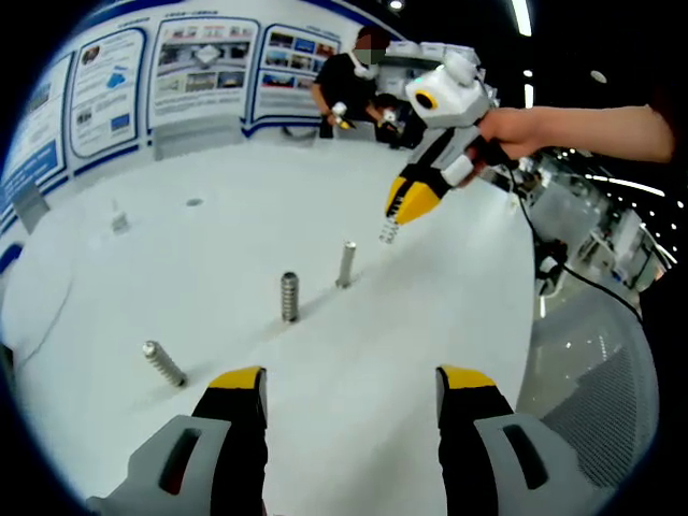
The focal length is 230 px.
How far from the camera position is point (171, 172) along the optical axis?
50.4 centimetres

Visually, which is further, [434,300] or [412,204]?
[434,300]

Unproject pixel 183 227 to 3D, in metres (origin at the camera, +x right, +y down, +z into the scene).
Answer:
(-0.273, -0.060, 0.305)

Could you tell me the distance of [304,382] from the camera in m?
0.170

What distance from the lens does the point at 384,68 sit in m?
2.345

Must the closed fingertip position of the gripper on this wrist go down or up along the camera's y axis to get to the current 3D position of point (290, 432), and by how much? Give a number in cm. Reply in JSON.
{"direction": "down", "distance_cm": 6.9}

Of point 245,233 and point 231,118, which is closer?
point 245,233

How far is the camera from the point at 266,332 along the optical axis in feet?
0.658

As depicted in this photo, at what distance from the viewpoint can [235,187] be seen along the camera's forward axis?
449mm

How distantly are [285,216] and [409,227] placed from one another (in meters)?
0.232

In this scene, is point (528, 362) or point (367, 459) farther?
point (528, 362)

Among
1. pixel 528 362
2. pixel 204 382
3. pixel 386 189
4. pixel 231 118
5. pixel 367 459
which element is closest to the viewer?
pixel 367 459

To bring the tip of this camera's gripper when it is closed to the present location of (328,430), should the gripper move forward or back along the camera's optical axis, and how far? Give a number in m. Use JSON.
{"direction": "forward", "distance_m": 0.025}

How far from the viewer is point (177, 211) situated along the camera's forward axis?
339 millimetres

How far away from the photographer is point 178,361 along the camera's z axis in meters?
0.150

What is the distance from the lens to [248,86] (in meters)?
1.485

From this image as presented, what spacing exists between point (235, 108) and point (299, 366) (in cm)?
226.9

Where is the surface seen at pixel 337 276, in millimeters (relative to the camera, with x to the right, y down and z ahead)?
(-13, 17, 282)

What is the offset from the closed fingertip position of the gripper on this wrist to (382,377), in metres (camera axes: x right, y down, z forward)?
(0.027, 0.044, 0.069)

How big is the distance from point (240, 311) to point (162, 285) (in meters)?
0.115

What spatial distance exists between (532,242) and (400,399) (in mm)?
701

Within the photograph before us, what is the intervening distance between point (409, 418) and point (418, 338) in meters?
0.091

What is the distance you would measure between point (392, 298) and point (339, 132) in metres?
1.342

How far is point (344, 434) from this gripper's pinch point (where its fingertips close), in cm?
7.7

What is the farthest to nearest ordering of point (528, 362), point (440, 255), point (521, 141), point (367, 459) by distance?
point (440, 255)
point (528, 362)
point (521, 141)
point (367, 459)

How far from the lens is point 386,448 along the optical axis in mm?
132

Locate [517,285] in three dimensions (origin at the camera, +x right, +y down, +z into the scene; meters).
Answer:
(0.319, 0.042, 0.342)
